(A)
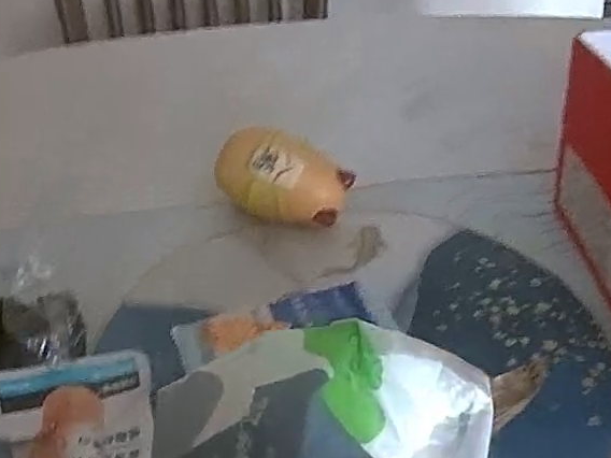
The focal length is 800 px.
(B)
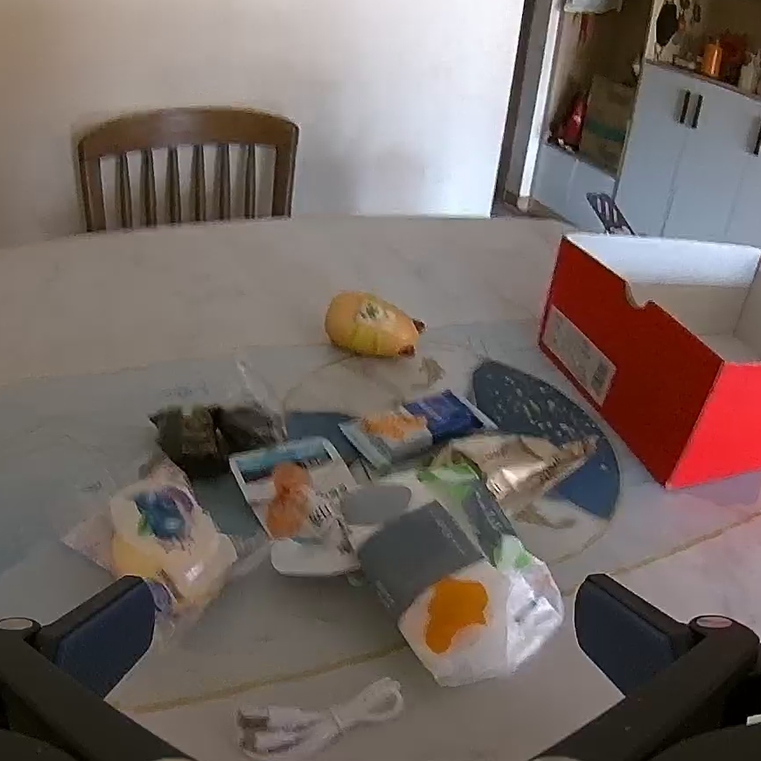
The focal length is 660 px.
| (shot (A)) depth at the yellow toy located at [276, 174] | 41.7 centimeters. |
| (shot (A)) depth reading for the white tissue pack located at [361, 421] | 15.5 centimeters. |
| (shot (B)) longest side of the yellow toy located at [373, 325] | 7.7 centimeters. |
